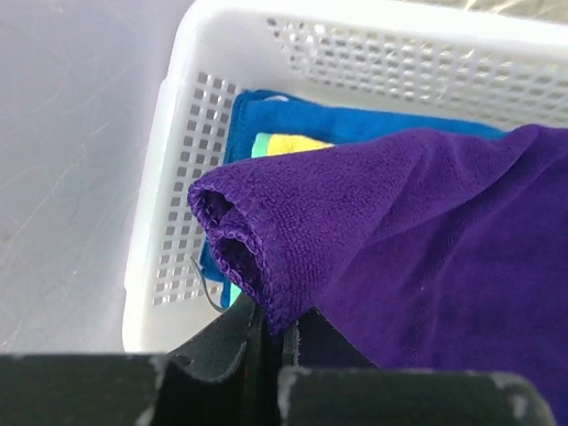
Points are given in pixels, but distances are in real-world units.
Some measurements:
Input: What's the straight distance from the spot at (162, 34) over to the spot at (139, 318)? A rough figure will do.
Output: ~184 mm
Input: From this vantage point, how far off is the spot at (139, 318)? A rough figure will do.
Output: ~294 mm
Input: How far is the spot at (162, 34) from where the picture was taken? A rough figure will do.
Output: ~267 mm
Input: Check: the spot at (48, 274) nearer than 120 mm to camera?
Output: Nope
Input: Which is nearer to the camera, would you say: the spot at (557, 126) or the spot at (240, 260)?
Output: The spot at (240, 260)
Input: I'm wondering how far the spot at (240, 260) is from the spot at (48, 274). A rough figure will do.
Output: ~166 mm
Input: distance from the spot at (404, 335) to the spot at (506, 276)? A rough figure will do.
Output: ~63 mm
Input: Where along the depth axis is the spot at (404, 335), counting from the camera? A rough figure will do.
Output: ~214 mm
